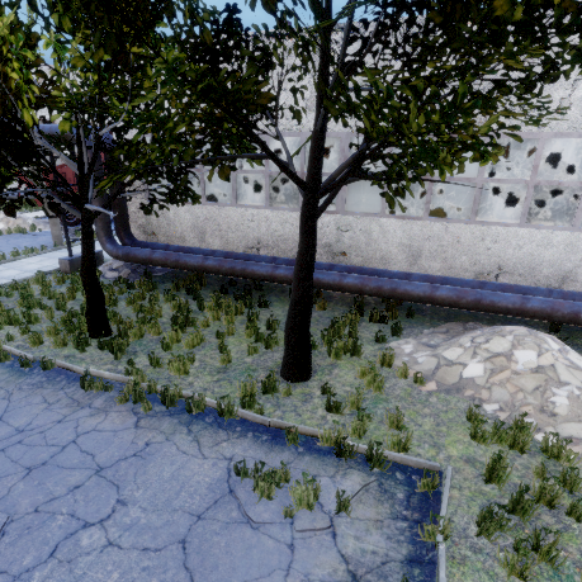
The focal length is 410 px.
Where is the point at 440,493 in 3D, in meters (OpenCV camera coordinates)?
(2.24, 3.05, 5.92)

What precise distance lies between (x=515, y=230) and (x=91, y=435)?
11988mm

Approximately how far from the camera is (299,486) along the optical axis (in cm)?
562

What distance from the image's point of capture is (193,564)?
4.72 m

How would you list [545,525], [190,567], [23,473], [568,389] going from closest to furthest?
[190,567], [545,525], [23,473], [568,389]

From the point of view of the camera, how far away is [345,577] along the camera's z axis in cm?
464

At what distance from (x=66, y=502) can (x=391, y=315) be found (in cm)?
942

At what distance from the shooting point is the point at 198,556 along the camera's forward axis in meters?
4.83

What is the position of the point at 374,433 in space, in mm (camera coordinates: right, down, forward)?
(1514, 2593, 7222)

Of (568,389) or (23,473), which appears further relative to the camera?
(568,389)

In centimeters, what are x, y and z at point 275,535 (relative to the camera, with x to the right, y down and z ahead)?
(-20, 326, 515)

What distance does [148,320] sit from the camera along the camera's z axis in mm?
11131

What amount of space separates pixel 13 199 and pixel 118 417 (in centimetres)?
540

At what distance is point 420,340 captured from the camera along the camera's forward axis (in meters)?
10.9

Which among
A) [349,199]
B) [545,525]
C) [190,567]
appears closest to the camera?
[190,567]

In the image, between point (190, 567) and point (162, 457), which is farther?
point (162, 457)

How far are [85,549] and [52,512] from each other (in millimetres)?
902

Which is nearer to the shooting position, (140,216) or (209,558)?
(209,558)

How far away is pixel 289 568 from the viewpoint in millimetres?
4719

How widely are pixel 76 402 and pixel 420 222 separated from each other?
10619 mm

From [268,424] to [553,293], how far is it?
8.69 meters

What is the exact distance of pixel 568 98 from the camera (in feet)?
35.4

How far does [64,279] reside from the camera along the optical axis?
14.8 m
